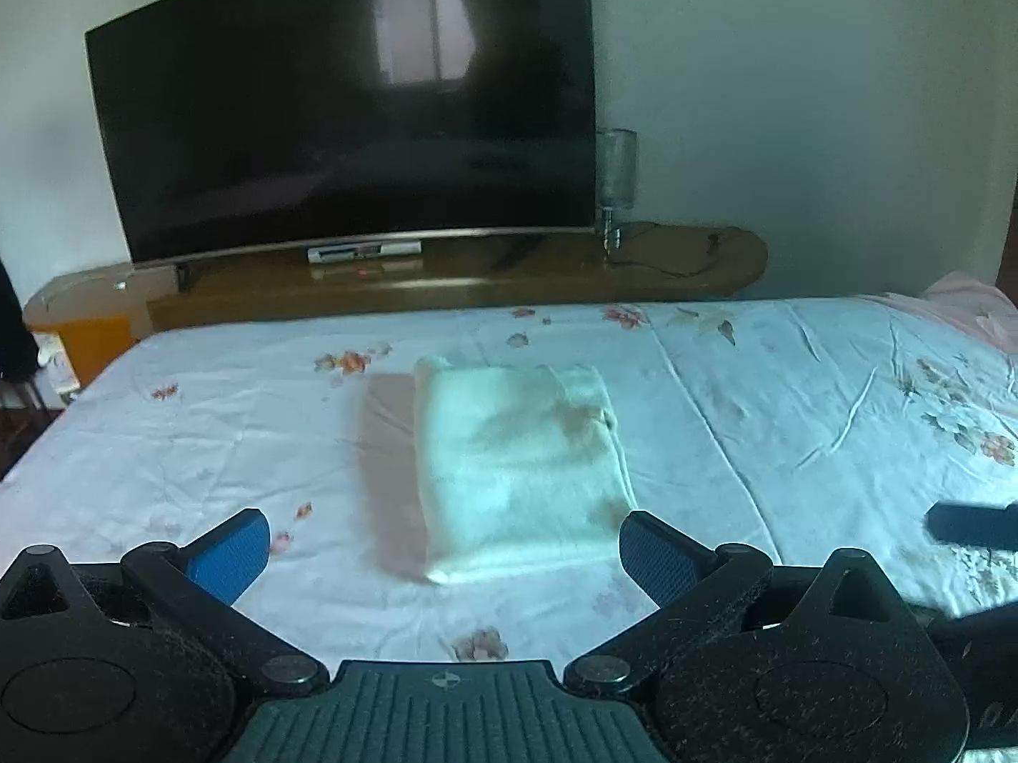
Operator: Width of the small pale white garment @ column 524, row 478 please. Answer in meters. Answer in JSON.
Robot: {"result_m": 0.183}
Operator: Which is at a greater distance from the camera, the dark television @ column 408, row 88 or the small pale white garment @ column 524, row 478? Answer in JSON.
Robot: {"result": "dark television"}
